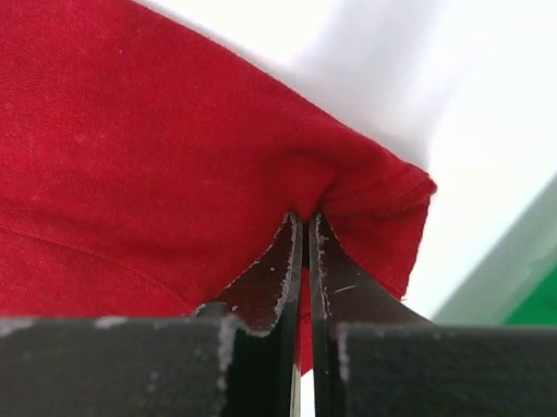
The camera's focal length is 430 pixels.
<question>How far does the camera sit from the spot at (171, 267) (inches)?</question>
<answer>The depth is 6.6 in.</answer>
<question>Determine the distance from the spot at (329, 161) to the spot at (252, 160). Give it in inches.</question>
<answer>My estimate is 1.1 in.</answer>
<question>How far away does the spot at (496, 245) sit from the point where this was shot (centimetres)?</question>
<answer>18.3 cm or so.</answer>
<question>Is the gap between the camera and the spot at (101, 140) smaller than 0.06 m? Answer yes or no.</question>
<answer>no</answer>
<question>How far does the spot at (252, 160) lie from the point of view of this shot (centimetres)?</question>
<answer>Its depth is about 15.6 cm.</answer>
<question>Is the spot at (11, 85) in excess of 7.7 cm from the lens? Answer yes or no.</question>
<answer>yes</answer>
